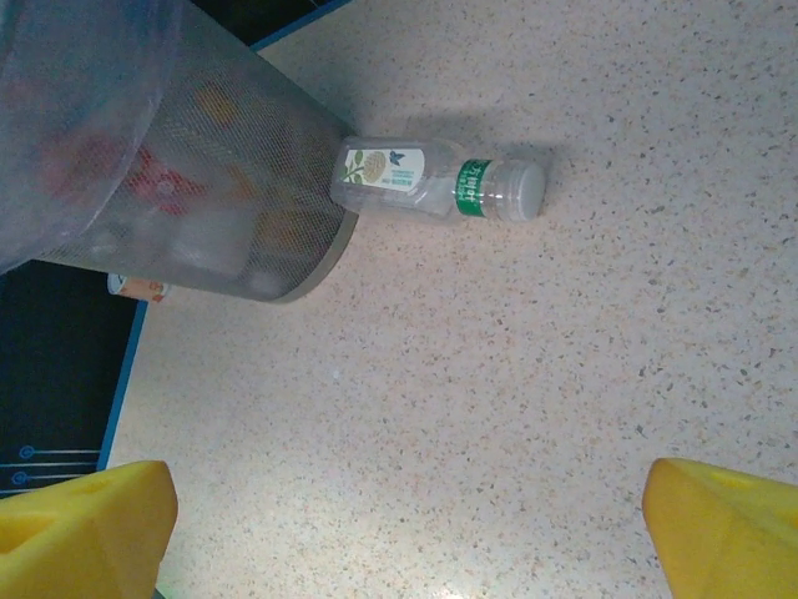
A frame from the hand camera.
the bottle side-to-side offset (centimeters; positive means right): 1.5
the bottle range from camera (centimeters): 34.1
